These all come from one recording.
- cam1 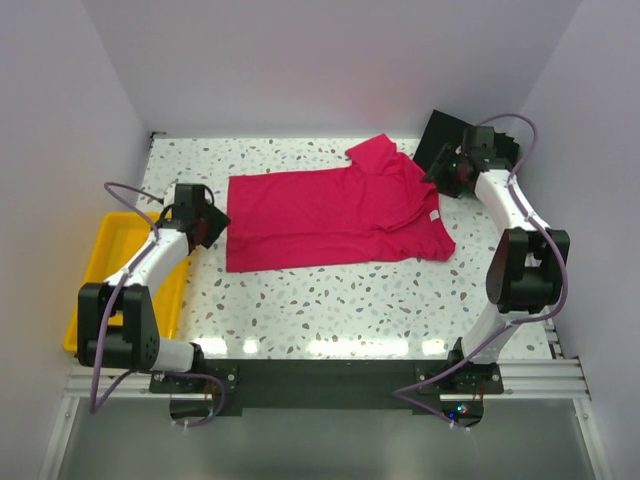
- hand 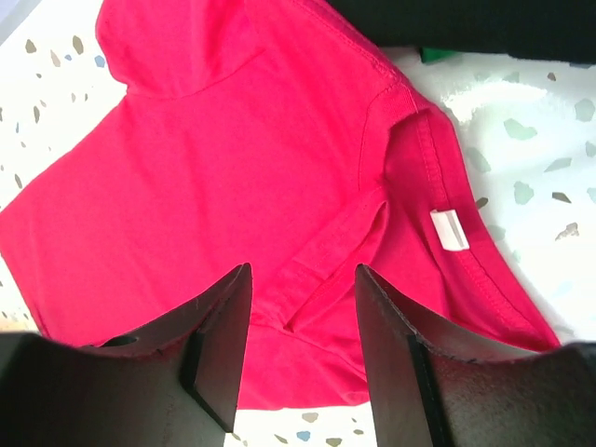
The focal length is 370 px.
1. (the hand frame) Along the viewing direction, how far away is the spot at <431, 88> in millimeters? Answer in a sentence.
Judging by eye, the spot at <431, 88> is 227 mm from the camera.
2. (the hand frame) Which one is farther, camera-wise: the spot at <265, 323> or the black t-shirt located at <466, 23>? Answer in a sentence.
Measured from the camera, the farther of the spot at <265, 323> and the black t-shirt located at <466, 23> is the spot at <265, 323>.
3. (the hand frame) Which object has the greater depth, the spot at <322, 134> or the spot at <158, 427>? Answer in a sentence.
Looking at the spot at <322, 134> and the spot at <158, 427>, the one further back is the spot at <322, 134>.
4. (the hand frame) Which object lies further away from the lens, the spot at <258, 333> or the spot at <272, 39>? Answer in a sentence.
Between the spot at <258, 333> and the spot at <272, 39>, the greater distance from the camera belongs to the spot at <258, 333>.
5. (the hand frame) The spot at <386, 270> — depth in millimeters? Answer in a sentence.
The image puts the spot at <386, 270> at a depth of 268 mm.
